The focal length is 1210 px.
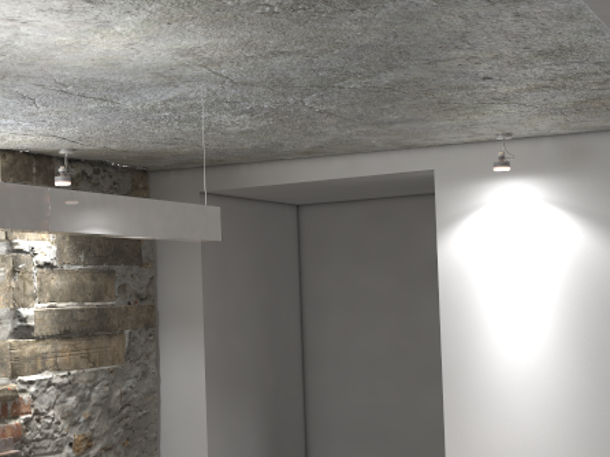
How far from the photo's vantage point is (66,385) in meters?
5.74

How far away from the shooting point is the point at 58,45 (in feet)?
10.8

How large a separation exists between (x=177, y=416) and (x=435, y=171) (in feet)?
6.29

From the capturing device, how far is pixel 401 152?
20.1 feet

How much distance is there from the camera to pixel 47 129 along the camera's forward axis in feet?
15.9

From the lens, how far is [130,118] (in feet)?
15.3

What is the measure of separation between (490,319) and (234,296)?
1.59 meters

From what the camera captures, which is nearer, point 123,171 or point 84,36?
point 84,36

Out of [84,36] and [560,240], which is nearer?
[84,36]

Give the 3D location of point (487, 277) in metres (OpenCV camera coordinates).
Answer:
(0.86, 0.23, 5.95)

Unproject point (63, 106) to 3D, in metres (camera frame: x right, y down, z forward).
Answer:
(-0.87, -0.44, 4.31)

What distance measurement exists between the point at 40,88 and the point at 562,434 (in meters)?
3.11

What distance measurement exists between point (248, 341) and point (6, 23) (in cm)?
422

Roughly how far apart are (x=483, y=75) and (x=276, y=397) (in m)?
3.65

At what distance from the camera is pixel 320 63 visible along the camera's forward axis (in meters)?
3.76

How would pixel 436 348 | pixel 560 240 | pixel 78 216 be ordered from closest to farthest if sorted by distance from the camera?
pixel 78 216
pixel 560 240
pixel 436 348

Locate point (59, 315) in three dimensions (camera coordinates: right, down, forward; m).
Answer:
(-1.17, 0.42, 5.71)

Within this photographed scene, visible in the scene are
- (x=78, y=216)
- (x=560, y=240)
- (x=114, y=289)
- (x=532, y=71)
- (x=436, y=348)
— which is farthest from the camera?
(x=436, y=348)

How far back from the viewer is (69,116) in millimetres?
4569

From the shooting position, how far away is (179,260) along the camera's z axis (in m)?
6.58

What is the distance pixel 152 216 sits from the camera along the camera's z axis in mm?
3534

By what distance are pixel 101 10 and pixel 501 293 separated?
343cm

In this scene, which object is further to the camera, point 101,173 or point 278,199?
point 278,199
